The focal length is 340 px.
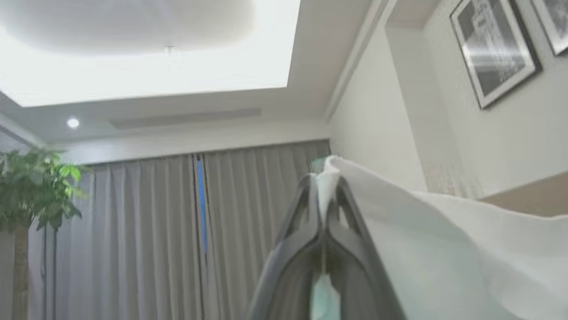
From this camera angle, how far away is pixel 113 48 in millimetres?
2407

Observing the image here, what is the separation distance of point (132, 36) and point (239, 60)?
74.2cm

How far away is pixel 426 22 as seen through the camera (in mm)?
2165

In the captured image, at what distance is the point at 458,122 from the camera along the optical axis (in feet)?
6.403

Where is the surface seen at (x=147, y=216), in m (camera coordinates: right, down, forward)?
(-1.330, 0.556, 3.527)

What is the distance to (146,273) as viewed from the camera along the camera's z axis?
336.6 centimetres

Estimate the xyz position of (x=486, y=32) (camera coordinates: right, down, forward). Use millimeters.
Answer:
(1018, -644, 1617)

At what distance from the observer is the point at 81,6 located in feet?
6.725

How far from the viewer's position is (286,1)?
218.8cm

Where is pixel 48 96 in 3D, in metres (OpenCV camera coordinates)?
(-1.813, -0.492, 2.806)

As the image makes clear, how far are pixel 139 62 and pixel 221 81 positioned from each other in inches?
25.06

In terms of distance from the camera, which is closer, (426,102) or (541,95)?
(541,95)

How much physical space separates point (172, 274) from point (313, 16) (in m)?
2.637

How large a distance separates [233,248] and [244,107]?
1.404 m

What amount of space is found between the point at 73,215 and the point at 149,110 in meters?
1.088

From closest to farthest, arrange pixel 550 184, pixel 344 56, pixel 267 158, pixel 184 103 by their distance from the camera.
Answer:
pixel 550 184, pixel 344 56, pixel 184 103, pixel 267 158

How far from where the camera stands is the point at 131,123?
11.418 ft

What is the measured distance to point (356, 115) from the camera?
2.907 m

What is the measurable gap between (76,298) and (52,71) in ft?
6.581

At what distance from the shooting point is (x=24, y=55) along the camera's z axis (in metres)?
2.341

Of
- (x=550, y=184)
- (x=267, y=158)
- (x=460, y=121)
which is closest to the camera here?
(x=550, y=184)

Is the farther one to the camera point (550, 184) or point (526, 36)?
point (526, 36)

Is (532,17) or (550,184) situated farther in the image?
(532,17)
